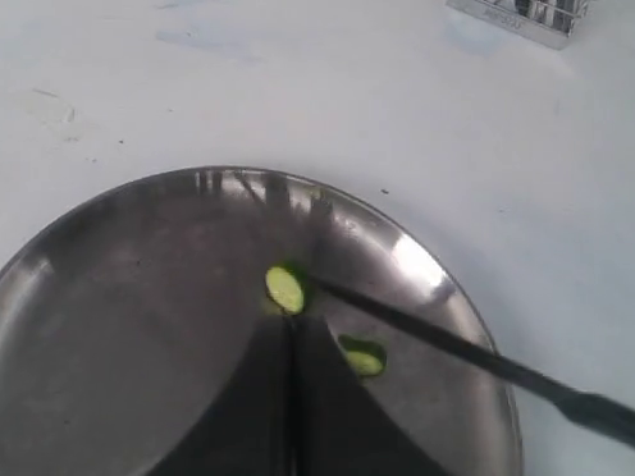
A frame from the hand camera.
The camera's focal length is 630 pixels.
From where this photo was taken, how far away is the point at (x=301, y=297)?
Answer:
about 337 millimeters
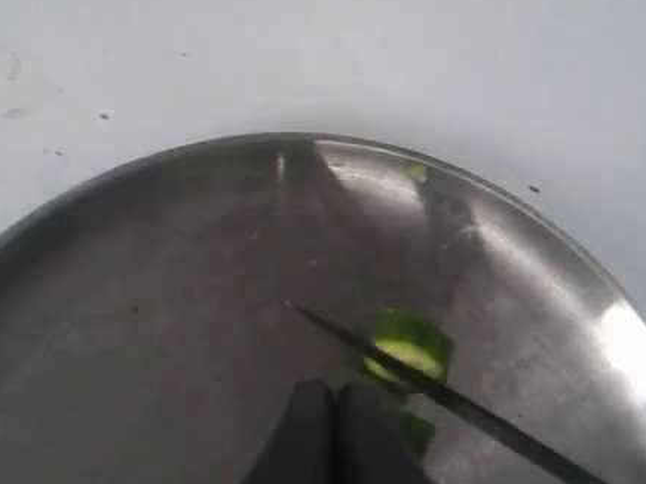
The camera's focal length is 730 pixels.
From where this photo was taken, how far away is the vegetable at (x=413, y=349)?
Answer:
about 239 millimeters
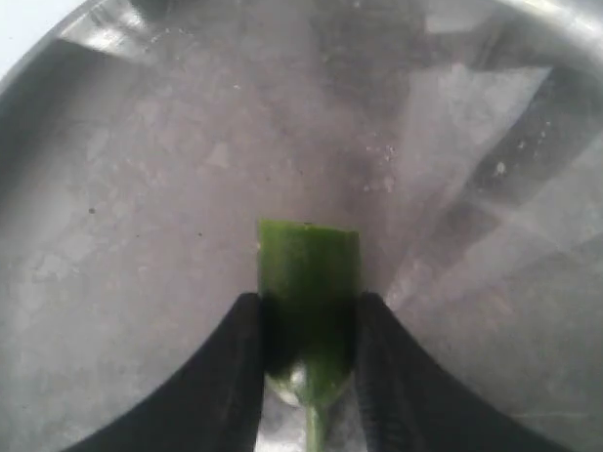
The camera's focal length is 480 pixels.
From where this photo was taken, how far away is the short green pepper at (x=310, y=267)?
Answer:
about 115 millimeters
